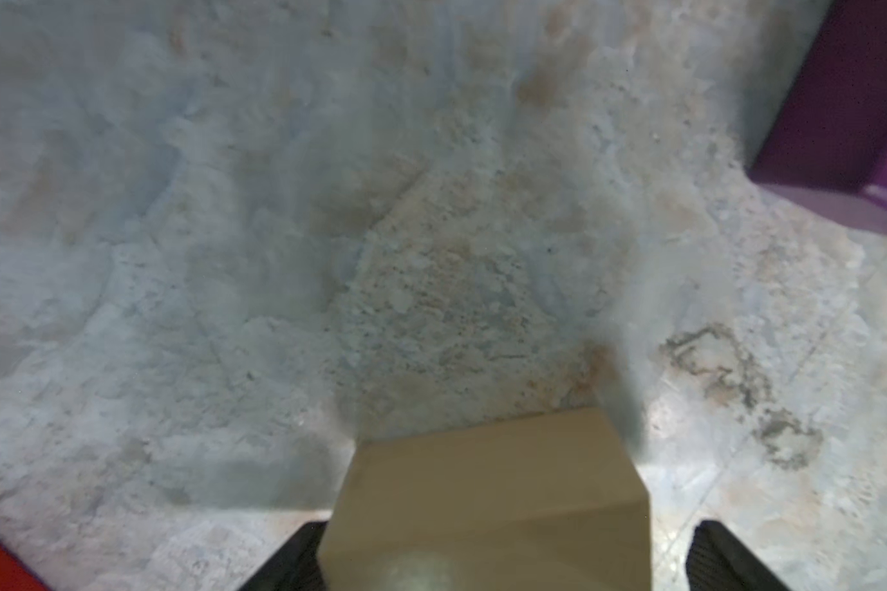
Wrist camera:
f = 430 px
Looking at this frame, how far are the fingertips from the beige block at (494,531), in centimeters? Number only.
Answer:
2.3
